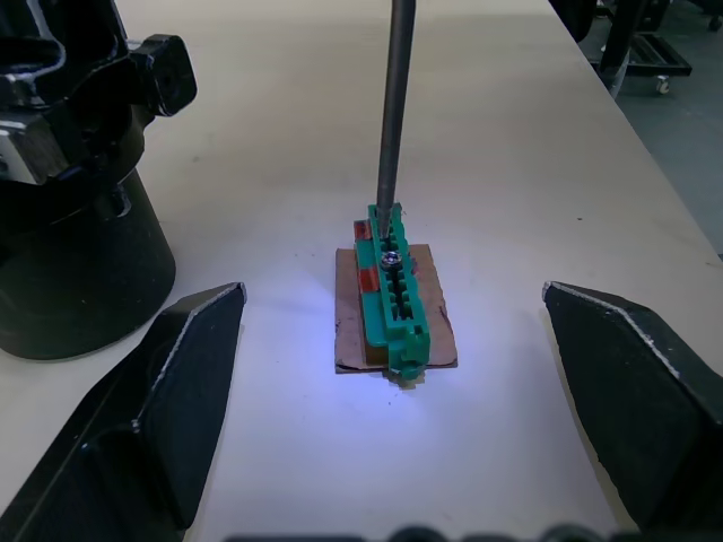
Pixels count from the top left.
farther one between the point at (284, 378) and the point at (663, 180) = point at (663, 180)
the small green block near (392, 296) camera depth (inches) = 4
closest to lens, the point at (87, 343) or the point at (637, 410) = point at (637, 410)
the point at (223, 391) range from camera (inches) = 4
